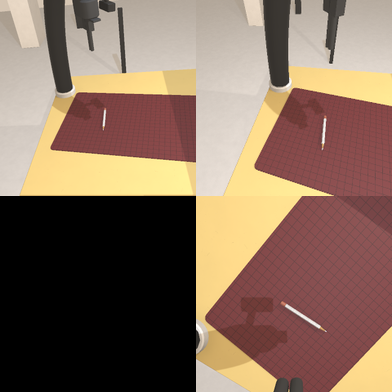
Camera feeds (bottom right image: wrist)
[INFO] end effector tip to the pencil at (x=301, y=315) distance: 0.274 meters
